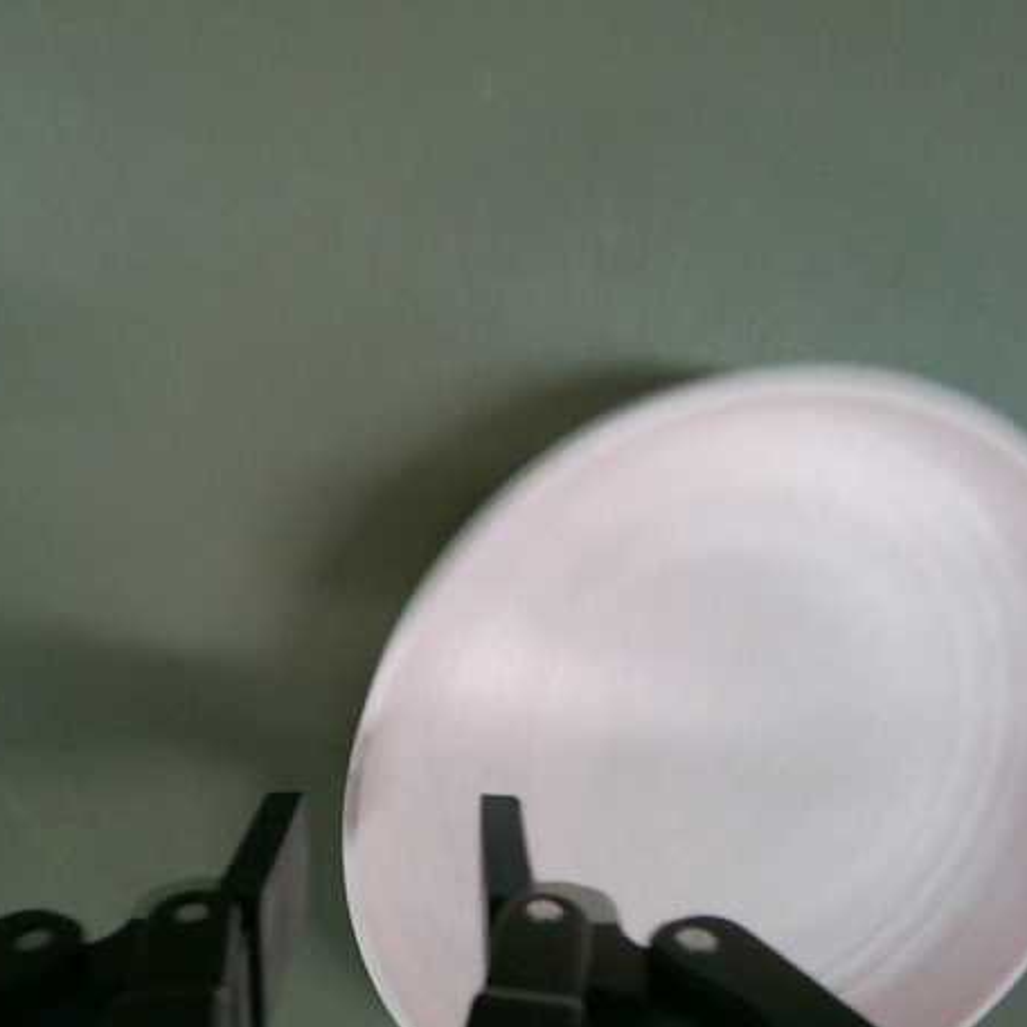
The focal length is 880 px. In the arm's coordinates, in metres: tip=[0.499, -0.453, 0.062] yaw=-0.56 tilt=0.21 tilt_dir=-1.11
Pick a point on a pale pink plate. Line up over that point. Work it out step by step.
Pale pink plate: at (784, 643)
Going straight down, the gripper lands at: (377, 825)
Offset right in the picture ≈ 0.101 m
Offset up in the picture ≈ 0.027 m
Picture right, in the arm's axes = (cos(yaw), sin(yaw)) = (cos(-0.56), sin(-0.56)) = (0.847, -0.531)
Picture up, in the arm's axes = (-sin(yaw), cos(yaw)) = (0.531, 0.847)
Move = offset right · picture right + offset up · picture up = 0.101 · (0.847, -0.531) + 0.027 · (0.531, 0.847) = (0.100, -0.031) m
Target = tip + move = (0.499, -0.453) + (0.100, -0.031) = (0.599, -0.484) m
Distance to move = √(0.100² + (-0.031)²) = 0.105 m
Lined up already (within 0.02 m)? 0.105 ≥ 0.02, so no
